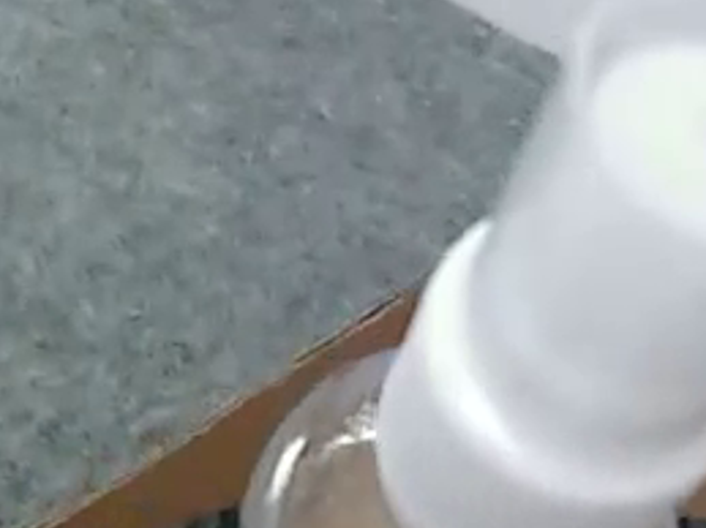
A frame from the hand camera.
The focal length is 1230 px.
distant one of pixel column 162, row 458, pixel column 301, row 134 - Pixel column 301, row 134.
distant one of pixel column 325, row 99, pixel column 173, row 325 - Pixel column 325, row 99.
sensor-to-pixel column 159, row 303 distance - 312 millimeters.
